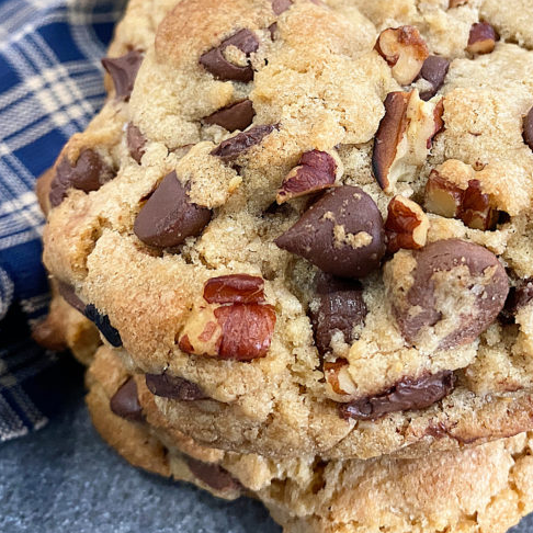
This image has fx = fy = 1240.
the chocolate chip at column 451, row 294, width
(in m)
I'd put it at 0.016 m.
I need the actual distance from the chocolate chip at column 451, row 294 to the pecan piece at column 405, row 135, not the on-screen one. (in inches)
About 1.0 in apart.
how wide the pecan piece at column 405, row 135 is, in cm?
My estimate is 0.8 cm.
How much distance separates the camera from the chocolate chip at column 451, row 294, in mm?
Approximately 167 mm.
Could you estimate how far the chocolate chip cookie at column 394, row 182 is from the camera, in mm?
180 mm, roughly.
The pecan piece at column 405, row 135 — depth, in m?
Estimated at 0.180 m.
